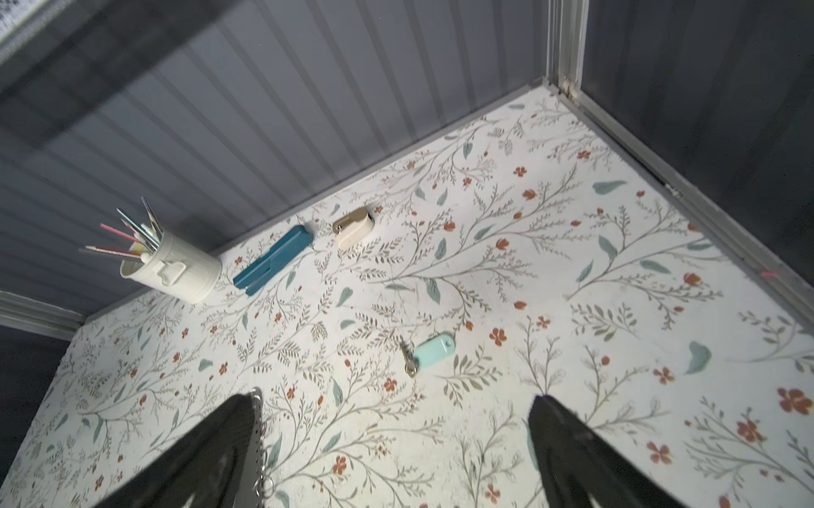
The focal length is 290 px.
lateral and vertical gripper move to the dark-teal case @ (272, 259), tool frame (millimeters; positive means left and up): 192, -139
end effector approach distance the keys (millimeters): 173
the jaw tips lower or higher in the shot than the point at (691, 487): higher
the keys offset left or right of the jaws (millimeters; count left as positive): -48
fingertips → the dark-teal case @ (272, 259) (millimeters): 422
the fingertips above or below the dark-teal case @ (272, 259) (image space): below
